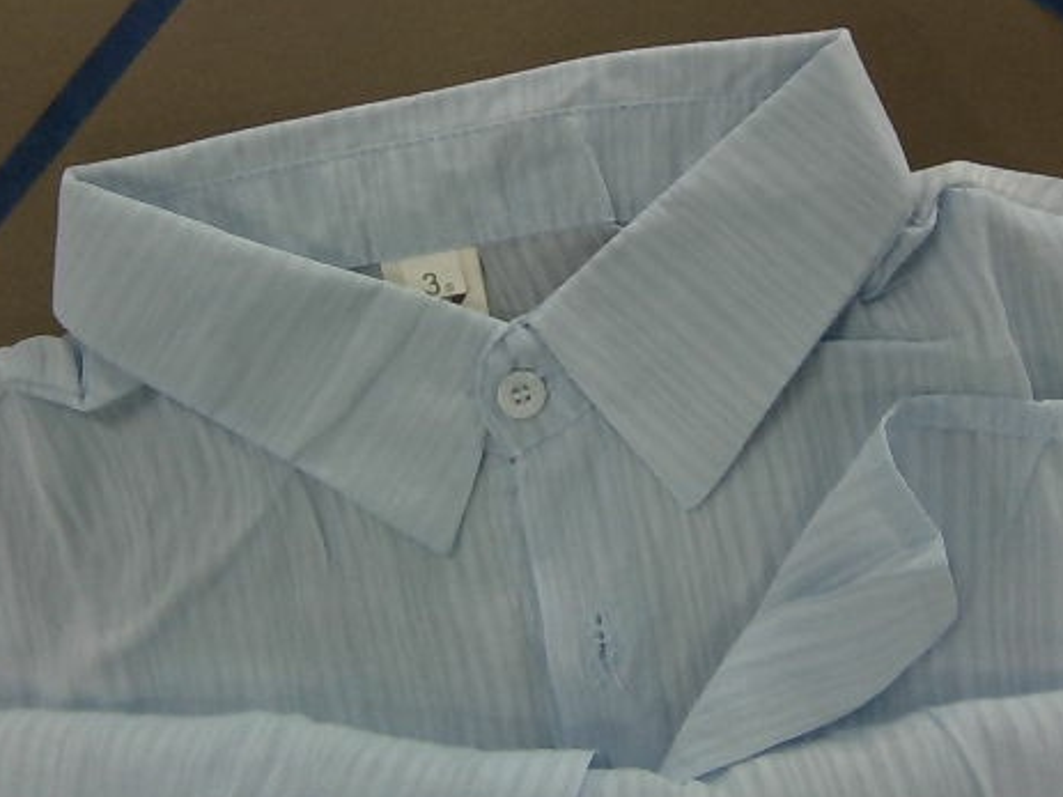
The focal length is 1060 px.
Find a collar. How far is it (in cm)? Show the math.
Position in the image: (742, 159)
Opposite edges: (134, 375), (891, 235)
Apparent span = √((891 - 134)² + (375 - 235)²) = 770 px
Actual span ≈ 19.5 cm
Depth = focal length · actual span / apparent span = 1060 · 19.5 / 770 = 26.8 cm
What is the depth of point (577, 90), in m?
0.27
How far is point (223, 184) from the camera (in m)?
0.27
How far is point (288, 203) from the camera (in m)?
0.27
